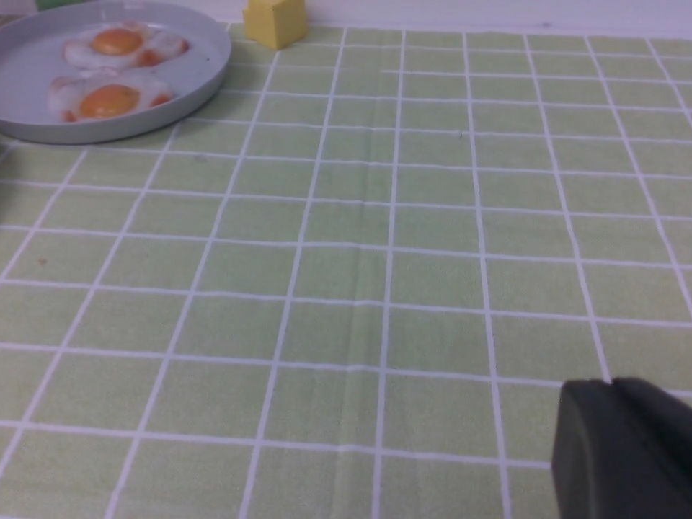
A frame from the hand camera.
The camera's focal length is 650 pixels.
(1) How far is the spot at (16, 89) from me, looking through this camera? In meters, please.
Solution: about 0.461 meters
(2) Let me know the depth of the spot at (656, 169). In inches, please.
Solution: about 15.6 inches
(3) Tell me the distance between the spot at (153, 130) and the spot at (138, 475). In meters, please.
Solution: about 0.245 meters
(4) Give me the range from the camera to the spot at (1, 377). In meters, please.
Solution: about 0.284 meters
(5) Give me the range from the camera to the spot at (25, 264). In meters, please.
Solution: about 0.337 meters
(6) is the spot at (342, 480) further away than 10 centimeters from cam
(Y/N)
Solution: Y
